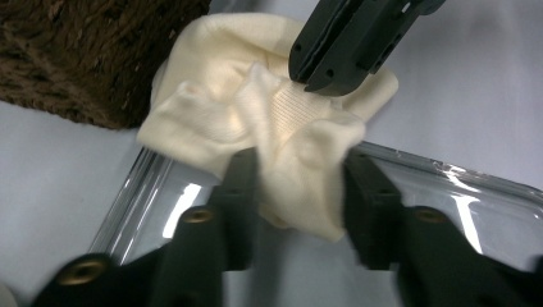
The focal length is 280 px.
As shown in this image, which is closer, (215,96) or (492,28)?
(215,96)

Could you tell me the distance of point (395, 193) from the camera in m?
0.068

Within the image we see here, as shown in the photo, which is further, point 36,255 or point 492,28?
point 492,28

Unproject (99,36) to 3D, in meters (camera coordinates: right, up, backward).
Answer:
(-0.062, 0.042, -0.099)

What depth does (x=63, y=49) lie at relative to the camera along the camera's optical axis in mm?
86

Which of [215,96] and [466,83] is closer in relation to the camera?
[215,96]

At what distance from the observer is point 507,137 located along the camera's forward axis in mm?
141

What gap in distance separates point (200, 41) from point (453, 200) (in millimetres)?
129

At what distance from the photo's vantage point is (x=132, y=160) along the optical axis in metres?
0.131

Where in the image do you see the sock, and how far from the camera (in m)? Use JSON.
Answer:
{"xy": [282, 128], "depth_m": 0.094}

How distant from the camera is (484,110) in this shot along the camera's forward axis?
0.147 metres

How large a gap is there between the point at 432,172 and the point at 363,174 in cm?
7.4

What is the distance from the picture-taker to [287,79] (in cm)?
9.7

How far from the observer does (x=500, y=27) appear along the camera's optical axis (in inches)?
6.75

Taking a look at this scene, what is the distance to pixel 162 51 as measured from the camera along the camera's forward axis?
0.135 meters

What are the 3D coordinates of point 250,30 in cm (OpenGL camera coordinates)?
(-0.8, 4.6, -10.2)

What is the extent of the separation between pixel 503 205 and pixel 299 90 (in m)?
0.111
